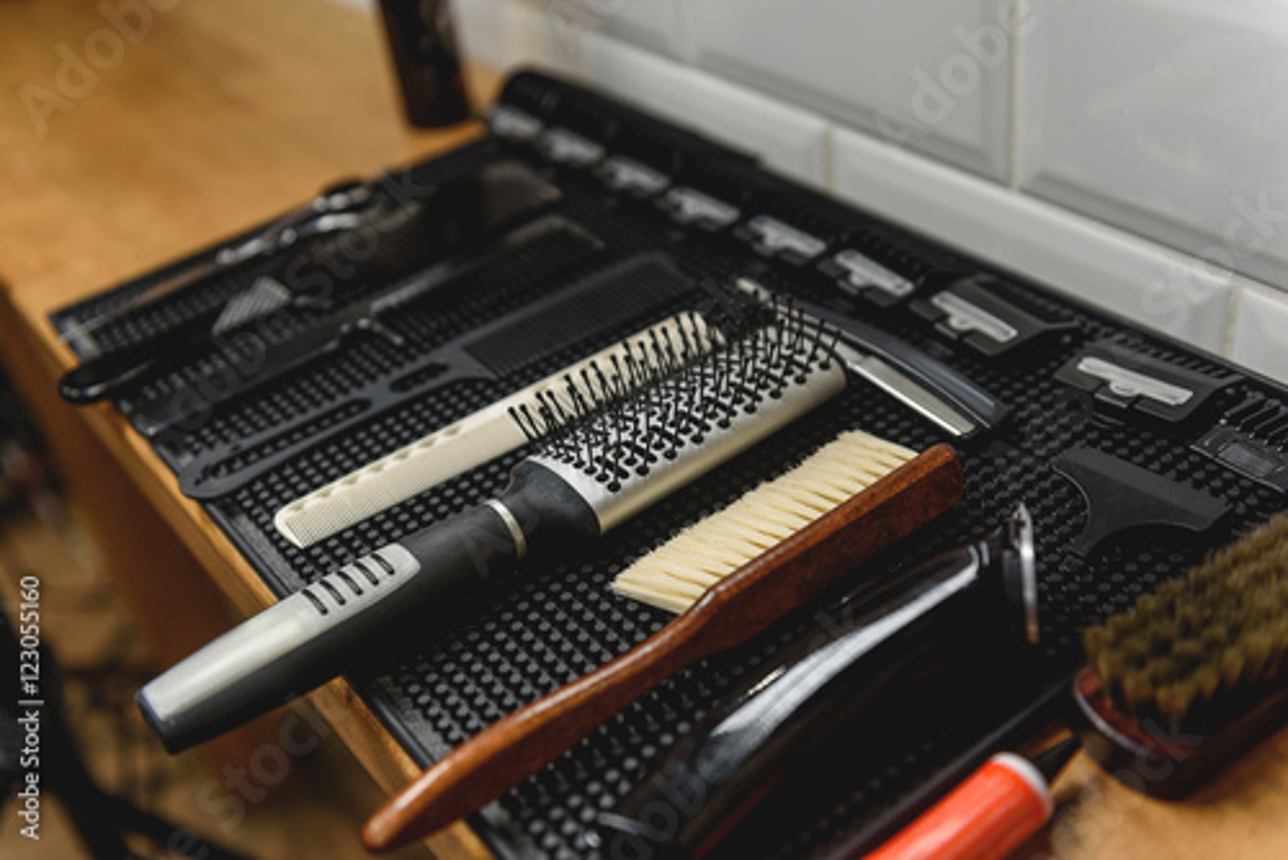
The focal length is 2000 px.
Could you work out the distance between the wooden handle hairbrush @ column 673, row 647 and the black comb @ column 452, row 366?
A) 32.9 cm
B) 9.4 cm
C) 17.5 cm
D) 61.6 cm
-> C) 17.5 cm
is the surface at column 959, row 191 behind the surface at column 1093, row 516 depth-wise
A) No
B) Yes
-> B) Yes
How much distance separates the camera from the black comb @ column 452, row 366?
A) 65.8 cm
B) 43.3 cm
-> A) 65.8 cm
please estimate depth for the white comb @ column 454, row 444
A) 61.2 cm
B) 17.5 cm
C) 32.8 cm
D) 9.4 cm
-> A) 61.2 cm
depth from camera for the wooden handle hairbrush @ column 673, row 647
A) 51.7 cm
B) 6.1 cm
C) 25.4 cm
D) 12.5 cm
-> A) 51.7 cm
If I'm looking through this camera, how far away is the surface at column 446, row 271?
A) 48.7 cm
B) 102.8 cm
C) 149.4 cm
D) 70.8 cm
-> D) 70.8 cm
